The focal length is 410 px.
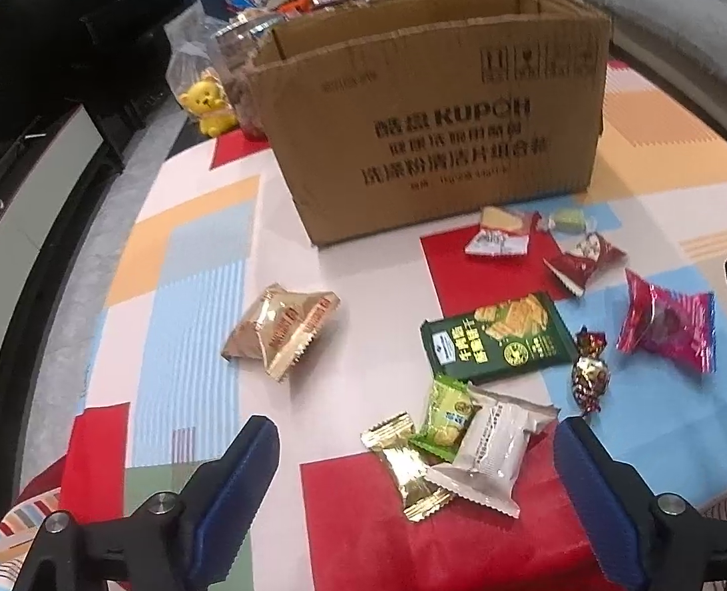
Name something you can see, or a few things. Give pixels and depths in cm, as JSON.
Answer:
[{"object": "cardboard box", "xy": [433, 126], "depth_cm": 24.2}, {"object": "white packet", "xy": [496, 446], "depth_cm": 17.8}]

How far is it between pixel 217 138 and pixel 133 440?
15.87 inches

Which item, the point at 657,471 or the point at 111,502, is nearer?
the point at 657,471

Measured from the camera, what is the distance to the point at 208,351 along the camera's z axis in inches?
11.57

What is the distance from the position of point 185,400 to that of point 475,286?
0.22 metres

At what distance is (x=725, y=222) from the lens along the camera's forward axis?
9.66 inches

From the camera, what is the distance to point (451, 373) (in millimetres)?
224

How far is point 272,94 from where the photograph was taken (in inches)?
8.47

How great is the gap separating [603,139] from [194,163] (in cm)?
48.2

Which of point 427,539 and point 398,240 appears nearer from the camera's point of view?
point 427,539

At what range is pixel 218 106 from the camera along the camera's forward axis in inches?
19.42

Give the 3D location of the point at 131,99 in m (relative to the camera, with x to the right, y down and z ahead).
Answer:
(-1.274, -1.042, 1.763)

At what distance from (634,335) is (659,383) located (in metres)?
0.04

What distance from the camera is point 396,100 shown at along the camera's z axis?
22.5 centimetres

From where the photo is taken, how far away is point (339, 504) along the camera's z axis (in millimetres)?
206

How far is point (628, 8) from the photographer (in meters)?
0.82

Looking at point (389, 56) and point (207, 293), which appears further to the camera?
point (207, 293)

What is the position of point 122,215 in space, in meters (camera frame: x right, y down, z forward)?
(-0.911, -0.301, 1.325)
